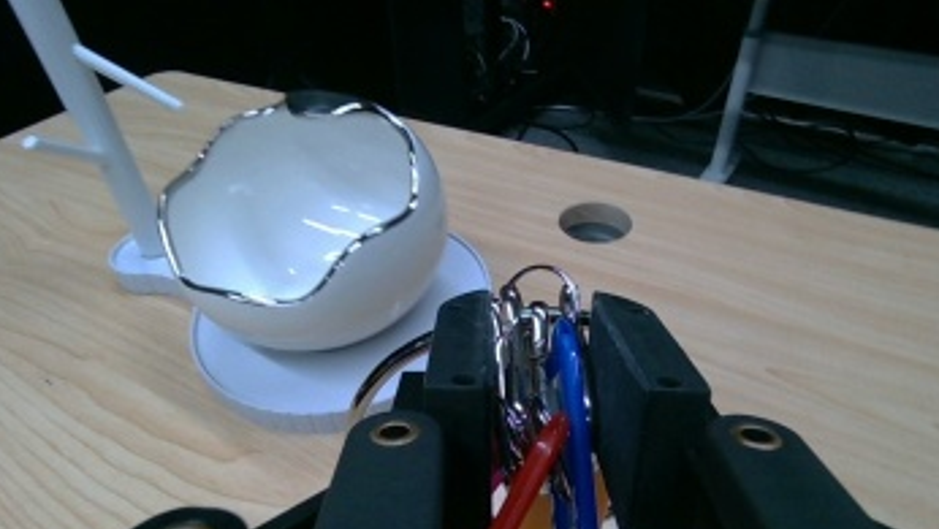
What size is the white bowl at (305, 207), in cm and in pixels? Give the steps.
Actual size ~ 12.4 cm
Opposite edges: (219, 323), (401, 125)
Size in the image = sqrt((401 - 219)**2 + (323 - 125)**2) = 269 px
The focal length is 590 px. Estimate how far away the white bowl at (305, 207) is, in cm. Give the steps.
Depth = focal length * actual size / size in the image = 590 * 12.4 / 269 = 27.2 cm
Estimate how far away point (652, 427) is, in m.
0.074
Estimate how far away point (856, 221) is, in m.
0.392
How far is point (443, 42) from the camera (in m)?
1.525
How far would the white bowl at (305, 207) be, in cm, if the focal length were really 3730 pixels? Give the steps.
Depth = focal length * actual size / size in the image = 3730 * 12.4 / 269 = 171.9 cm
